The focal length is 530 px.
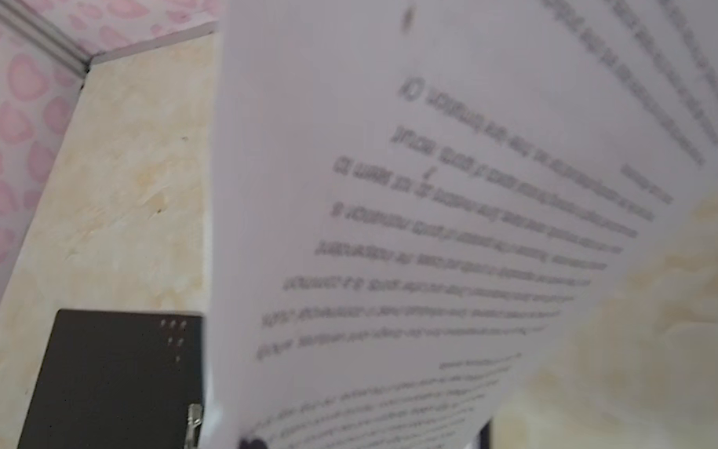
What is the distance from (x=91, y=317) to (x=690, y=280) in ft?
1.70

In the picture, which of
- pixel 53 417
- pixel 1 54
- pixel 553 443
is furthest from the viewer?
pixel 1 54

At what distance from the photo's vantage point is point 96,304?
0.55 metres

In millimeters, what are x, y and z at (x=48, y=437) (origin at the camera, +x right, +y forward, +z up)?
(-325, 515, -212)

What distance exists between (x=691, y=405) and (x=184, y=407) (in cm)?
34.7

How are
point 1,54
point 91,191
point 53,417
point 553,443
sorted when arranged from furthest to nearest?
point 1,54 > point 91,191 > point 53,417 > point 553,443

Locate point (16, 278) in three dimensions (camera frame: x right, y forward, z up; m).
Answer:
(-0.469, 0.649, -0.074)

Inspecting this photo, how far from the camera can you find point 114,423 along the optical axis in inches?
18.95

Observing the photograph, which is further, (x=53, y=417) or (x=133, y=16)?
(x=133, y=16)

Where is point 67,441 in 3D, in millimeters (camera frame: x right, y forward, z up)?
(-294, 502, -208)

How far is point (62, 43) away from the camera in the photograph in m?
0.74

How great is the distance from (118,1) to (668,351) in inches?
26.62

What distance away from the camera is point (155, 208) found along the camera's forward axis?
1.846ft

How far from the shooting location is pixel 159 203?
0.56 m

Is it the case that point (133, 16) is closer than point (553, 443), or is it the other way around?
point (553, 443)

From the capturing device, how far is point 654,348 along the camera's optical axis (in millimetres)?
338

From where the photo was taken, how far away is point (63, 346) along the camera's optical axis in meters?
0.55

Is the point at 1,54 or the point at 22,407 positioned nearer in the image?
the point at 22,407

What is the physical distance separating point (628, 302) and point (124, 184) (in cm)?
51.1

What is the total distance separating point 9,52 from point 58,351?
45.7cm

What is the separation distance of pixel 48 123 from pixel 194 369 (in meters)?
0.55

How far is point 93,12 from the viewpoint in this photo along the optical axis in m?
0.68

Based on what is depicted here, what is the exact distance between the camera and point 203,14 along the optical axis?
0.65 meters
